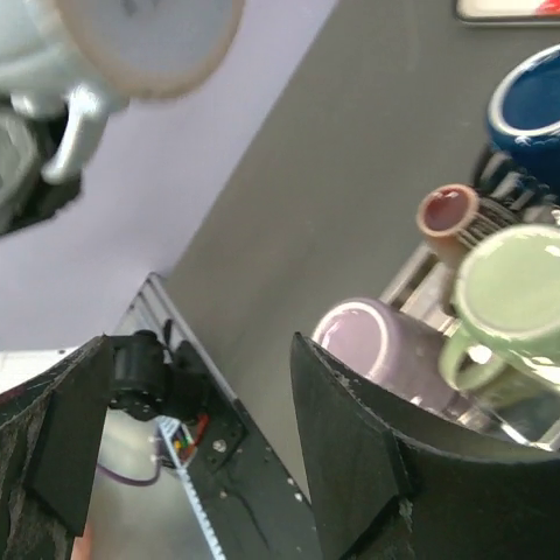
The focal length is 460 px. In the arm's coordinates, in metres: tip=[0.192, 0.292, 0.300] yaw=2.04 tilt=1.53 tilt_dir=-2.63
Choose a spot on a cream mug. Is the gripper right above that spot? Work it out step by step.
Cream mug: at (43, 55)
Spot straight below the gripper: (518, 483)
Error right in the picture ~ 0.018 m (measured parallel to the ground, though from here the point appears left of the landing spot)
Error up in the picture ~ 0.059 m
Picture right, in the arm's axes = (cos(yaw), sin(yaw)) = (cos(2.04), sin(2.04)) = (-0.452, 0.892)
Picture up, in the arm's axes = (-sin(yaw), cos(yaw)) = (-0.892, -0.452)
Move = error right * picture right + error up * picture up = 0.018 * (-0.452, 0.892) + 0.059 * (-0.892, -0.452) = (-0.061, -0.011) m
Target = tip + move = (0.192, 0.292) + (-0.061, -0.011) = (0.131, 0.281) m
Distance to move = sqrt((-0.061)**2 + (-0.011)**2) = 0.062 m
Lined up (within 0.02 m)? 0.062 >= 0.02, so no
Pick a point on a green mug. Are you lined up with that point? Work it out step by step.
Green mug: at (520, 286)
Spot straight below the gripper: (518, 483)
Error right in the picture ~ 0.065 m
Error up in the picture ~ 0.084 m
Picture right, in the arm's axes = (cos(yaw), sin(yaw)) = (cos(2.04), sin(2.04)) = (-0.452, 0.892)
Picture up, in the arm's axes = (-sin(yaw), cos(yaw)) = (-0.892, -0.452)
Move = error right * picture right + error up * picture up = 0.065 * (-0.452, 0.892) + 0.084 * (-0.892, -0.452) = (-0.104, 0.020) m
Target = tip + move = (0.192, 0.292) + (-0.104, 0.020) = (0.088, 0.312) m
Distance to move = sqrt((-0.104)**2 + 0.020**2) = 0.106 m
Lined up (within 0.02 m)? 0.106 >= 0.02, so no
